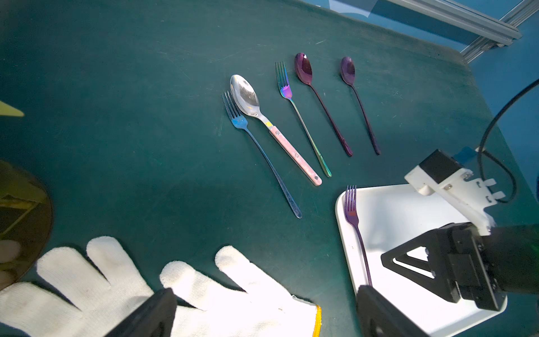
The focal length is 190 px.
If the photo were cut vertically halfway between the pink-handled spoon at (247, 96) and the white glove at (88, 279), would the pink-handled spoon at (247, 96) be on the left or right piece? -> Right
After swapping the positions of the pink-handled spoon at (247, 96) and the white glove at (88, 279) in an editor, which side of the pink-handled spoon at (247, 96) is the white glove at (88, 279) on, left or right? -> Right
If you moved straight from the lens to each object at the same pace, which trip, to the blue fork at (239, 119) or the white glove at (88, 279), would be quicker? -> The white glove
